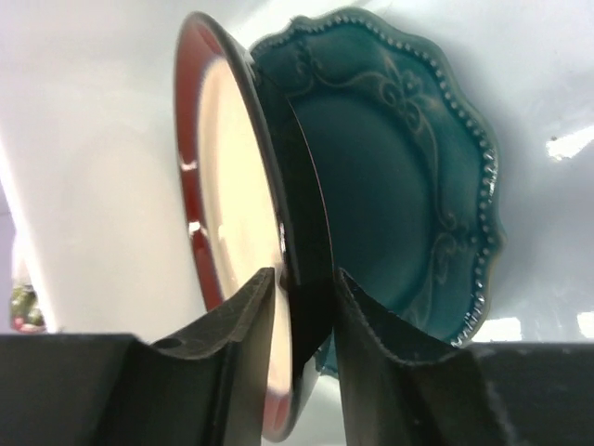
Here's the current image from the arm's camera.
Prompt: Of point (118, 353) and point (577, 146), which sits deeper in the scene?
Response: point (577, 146)

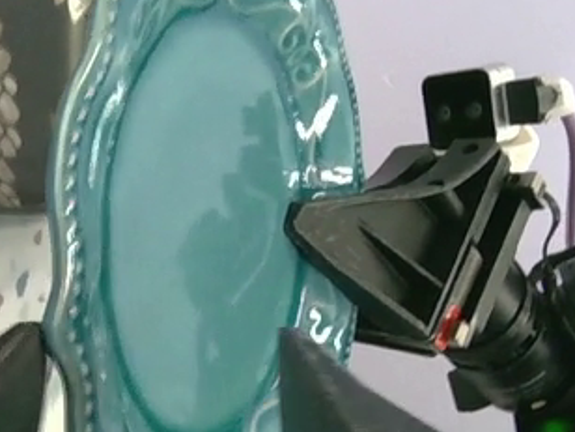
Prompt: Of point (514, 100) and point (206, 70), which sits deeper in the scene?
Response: point (514, 100)

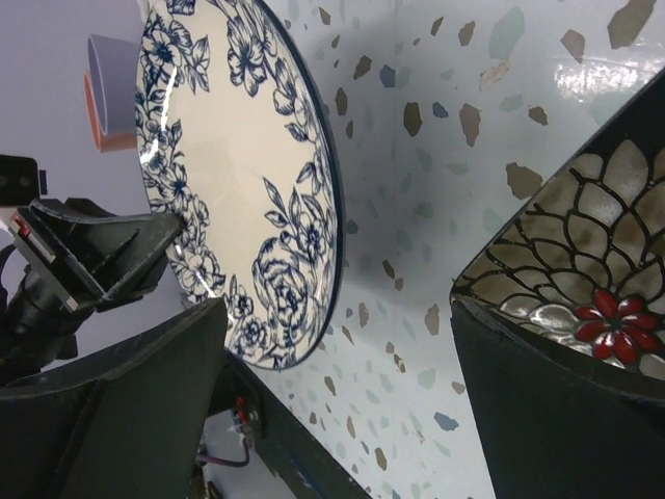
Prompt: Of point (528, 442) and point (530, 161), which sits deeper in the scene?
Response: point (530, 161)

